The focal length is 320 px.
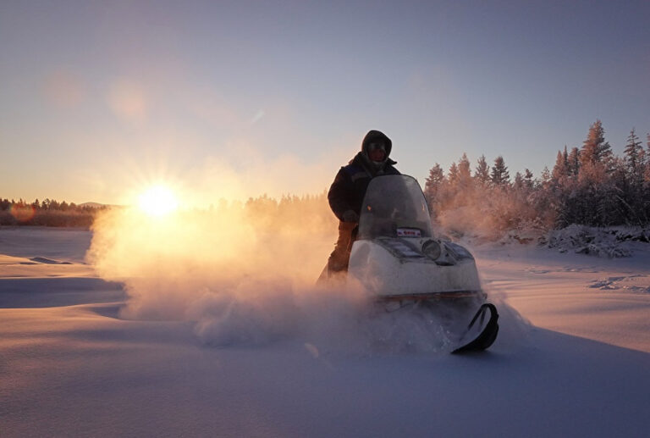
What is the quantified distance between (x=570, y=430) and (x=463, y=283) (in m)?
1.42

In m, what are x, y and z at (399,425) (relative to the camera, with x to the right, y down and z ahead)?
(0.37, 1.02, 1.59)

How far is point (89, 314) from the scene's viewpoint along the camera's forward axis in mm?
3695

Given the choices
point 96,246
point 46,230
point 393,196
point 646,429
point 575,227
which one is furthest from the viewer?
point 46,230

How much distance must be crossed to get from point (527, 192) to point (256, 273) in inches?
1142

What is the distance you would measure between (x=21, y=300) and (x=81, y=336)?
12.8ft

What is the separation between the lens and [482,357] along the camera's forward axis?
8.47ft

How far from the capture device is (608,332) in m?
3.13

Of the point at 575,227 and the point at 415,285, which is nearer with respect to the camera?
the point at 415,285

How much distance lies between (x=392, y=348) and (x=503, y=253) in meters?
17.1

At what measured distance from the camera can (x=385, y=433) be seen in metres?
1.53

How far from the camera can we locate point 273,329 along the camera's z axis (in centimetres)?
313

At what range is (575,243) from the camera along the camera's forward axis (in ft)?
50.5

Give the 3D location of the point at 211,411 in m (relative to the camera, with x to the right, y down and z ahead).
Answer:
(-0.58, 0.98, 1.64)

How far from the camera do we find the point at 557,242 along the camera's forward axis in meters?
16.0

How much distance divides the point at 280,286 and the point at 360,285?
1.11 m

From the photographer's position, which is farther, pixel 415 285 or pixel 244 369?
pixel 415 285

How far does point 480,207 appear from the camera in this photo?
24.6 m

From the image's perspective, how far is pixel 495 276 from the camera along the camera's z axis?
9828 mm

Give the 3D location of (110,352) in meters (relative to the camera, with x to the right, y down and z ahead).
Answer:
(-1.53, 0.96, 2.30)

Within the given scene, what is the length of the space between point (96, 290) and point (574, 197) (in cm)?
2735

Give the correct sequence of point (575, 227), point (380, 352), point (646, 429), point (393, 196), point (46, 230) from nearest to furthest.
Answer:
point (646, 429)
point (380, 352)
point (393, 196)
point (575, 227)
point (46, 230)

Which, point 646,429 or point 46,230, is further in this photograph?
point 46,230
